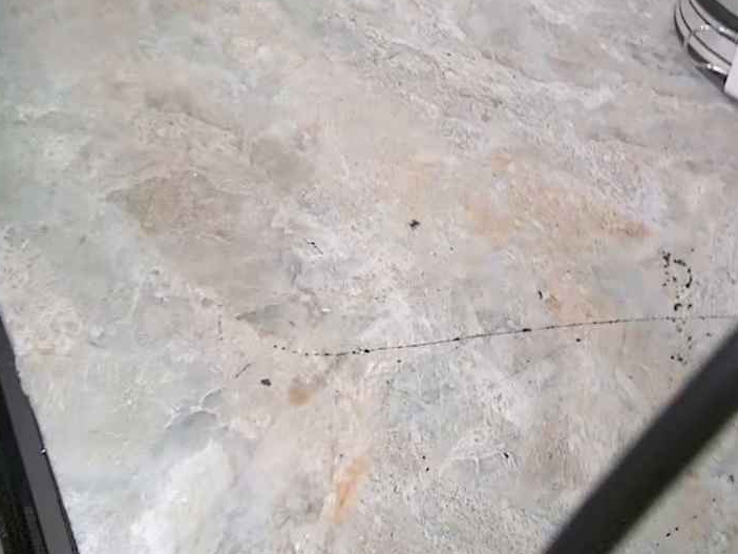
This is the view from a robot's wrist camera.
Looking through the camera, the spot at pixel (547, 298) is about 33.5 cm away.
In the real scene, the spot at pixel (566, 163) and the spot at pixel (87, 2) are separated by 28.6 cm, point to point.
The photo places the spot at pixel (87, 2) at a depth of 42.4 cm.
